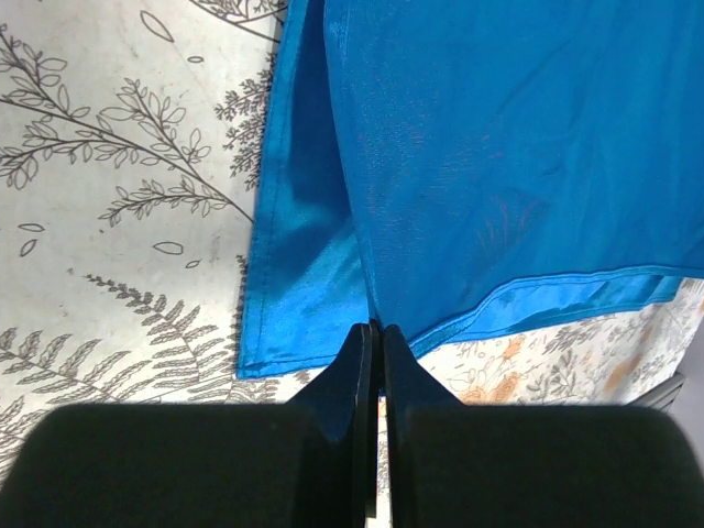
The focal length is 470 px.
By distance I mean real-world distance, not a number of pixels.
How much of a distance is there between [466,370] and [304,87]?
195 mm

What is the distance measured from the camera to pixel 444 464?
1.21 inches

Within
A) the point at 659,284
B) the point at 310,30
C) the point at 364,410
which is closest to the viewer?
the point at 364,410

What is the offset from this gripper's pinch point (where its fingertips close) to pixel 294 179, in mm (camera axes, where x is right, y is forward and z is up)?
(-27, 9, 48)

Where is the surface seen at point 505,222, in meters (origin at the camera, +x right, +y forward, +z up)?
(0.078, 0.233, 0.021)

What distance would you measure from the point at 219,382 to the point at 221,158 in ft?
0.271

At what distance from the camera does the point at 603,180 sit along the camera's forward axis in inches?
10.60

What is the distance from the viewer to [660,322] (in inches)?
18.82

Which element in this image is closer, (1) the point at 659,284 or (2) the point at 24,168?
(2) the point at 24,168

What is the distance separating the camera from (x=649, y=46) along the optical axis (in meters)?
0.244

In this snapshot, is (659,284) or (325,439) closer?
(325,439)

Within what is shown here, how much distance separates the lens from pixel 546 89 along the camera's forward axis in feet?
0.692

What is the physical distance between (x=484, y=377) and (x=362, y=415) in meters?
0.238

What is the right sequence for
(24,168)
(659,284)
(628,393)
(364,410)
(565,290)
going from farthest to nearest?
1. (628,393)
2. (659,284)
3. (565,290)
4. (24,168)
5. (364,410)

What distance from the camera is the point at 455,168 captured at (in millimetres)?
198

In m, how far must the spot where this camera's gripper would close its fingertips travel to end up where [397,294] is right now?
0.054

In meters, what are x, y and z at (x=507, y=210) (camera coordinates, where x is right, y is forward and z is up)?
(0.078, 0.230, 0.026)

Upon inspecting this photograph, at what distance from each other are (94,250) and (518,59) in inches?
6.78

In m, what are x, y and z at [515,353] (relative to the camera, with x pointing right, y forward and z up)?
(0.109, 0.307, -0.060)

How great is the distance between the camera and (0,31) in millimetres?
105

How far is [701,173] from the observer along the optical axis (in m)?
0.334

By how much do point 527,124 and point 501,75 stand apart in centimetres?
3.2

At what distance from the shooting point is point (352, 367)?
0.102 metres

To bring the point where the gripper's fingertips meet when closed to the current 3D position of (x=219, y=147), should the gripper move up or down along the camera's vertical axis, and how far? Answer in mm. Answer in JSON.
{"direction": "up", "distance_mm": 54}

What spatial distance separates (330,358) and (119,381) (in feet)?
0.263

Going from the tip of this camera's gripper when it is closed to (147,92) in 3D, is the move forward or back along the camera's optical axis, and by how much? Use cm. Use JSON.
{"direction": "back", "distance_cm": 2.4}
